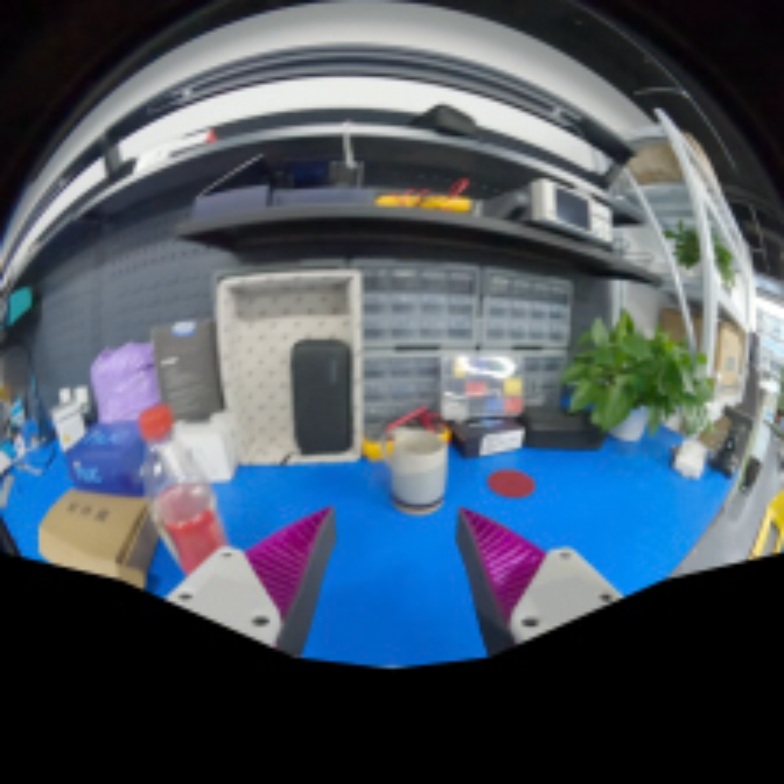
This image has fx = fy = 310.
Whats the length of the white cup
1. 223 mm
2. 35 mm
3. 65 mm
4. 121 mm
4. 121 mm
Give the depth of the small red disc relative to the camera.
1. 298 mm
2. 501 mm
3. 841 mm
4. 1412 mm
2. 501 mm
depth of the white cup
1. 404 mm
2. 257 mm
1. 404 mm
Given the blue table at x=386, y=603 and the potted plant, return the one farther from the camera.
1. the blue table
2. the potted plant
2. the potted plant
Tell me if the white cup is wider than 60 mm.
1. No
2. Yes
2. Yes
